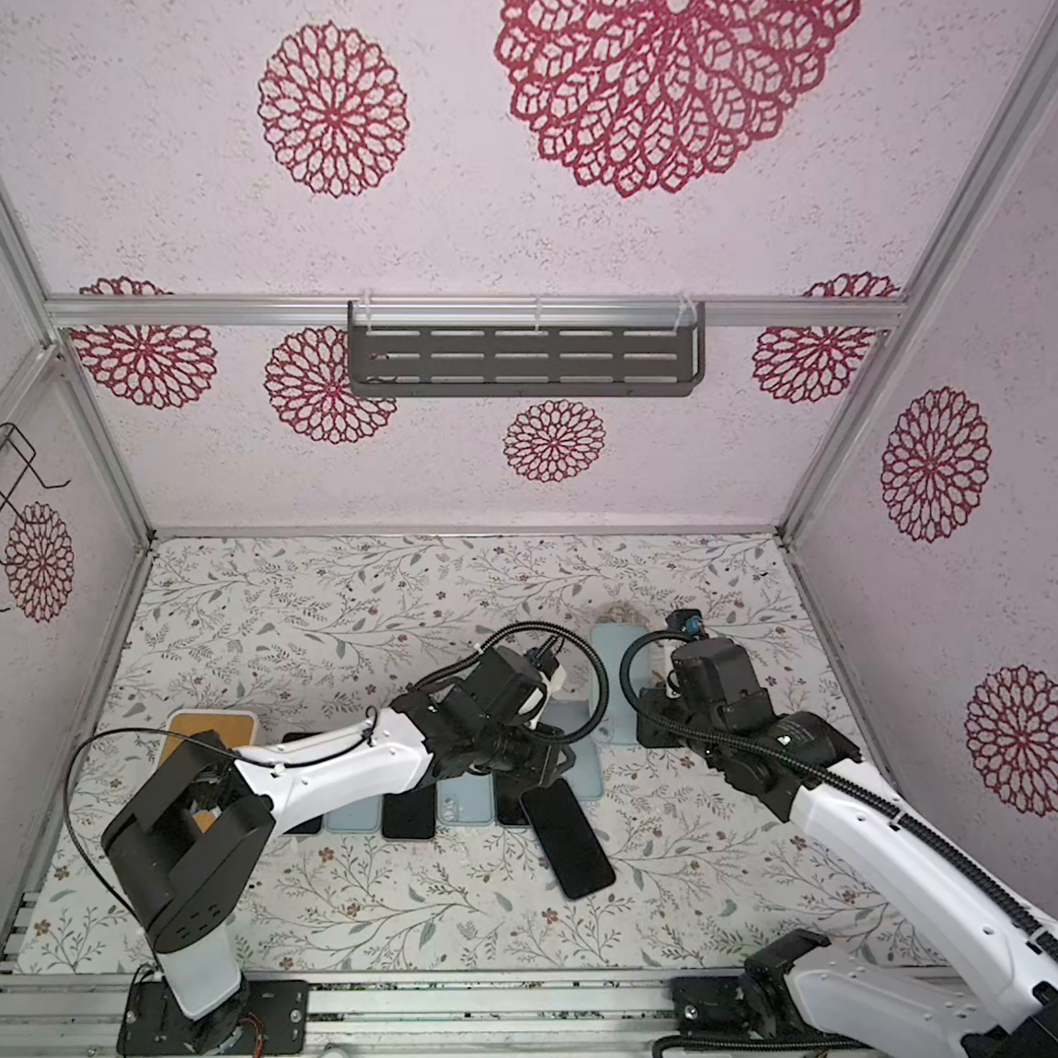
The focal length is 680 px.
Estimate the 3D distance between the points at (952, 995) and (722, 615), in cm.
66.3
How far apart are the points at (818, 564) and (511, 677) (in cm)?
86.6
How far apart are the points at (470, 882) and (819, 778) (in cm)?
46.7
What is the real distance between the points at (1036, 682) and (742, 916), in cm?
43.3
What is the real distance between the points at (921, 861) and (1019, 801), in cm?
49.0
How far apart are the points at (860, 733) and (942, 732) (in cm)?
9.8
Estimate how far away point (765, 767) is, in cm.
55.7
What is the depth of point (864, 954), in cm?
80.0
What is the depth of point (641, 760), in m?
0.965
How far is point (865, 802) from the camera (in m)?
0.509
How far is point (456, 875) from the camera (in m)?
0.860
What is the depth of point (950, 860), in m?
0.468
